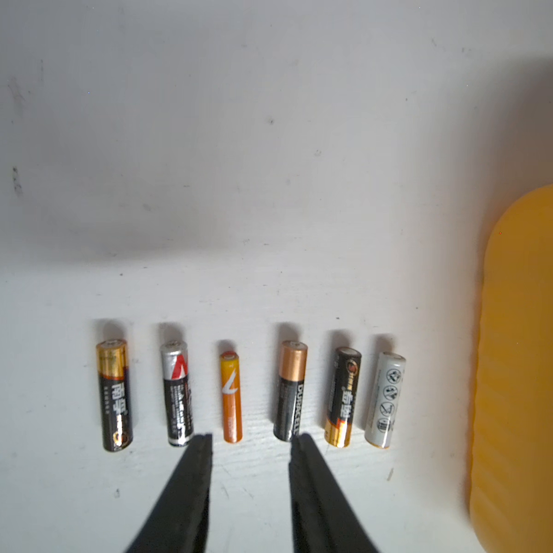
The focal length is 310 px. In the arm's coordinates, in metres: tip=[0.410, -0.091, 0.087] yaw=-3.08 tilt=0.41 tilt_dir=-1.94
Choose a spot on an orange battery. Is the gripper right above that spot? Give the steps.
Orange battery: pixel (230, 397)
Spot straight below the gripper: (231, 364)
Offset right in the picture ≈ -0.001 m
Offset up in the picture ≈ -0.016 m
Picture right, in the arm's axes = (cos(yaw), sin(yaw)) = (cos(-3.08), sin(-3.08)) = (-0.998, -0.062)
Picture up, in the arm's axes = (-sin(yaw), cos(yaw)) = (0.062, -0.998)
Move = offset right × picture right + offset up × picture up = -0.001 × (-0.998, -0.062) + (-0.016) × (0.062, -0.998) = (0.000, 0.016) m
Target = tip + move = (0.410, -0.091) + (0.000, 0.016) = (0.410, -0.075) m
Distance to move = √(0.000² + 0.016²) = 0.016 m
Lined up (within 0.02 m)? 0.016 < 0.02, so yes
